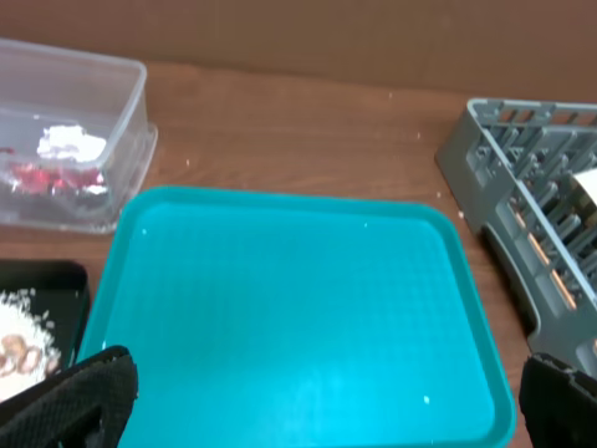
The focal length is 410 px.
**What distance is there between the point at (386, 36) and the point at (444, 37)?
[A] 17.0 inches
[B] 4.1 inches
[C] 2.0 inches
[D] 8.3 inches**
B

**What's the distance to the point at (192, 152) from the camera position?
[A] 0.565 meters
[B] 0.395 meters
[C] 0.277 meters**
A

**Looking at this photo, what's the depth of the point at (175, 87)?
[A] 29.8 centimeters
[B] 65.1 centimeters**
B

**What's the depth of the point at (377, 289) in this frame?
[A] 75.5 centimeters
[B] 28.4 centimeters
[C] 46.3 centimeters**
C

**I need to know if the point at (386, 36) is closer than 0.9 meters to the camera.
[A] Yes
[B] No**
A

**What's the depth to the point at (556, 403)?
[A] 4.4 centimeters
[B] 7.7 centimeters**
B

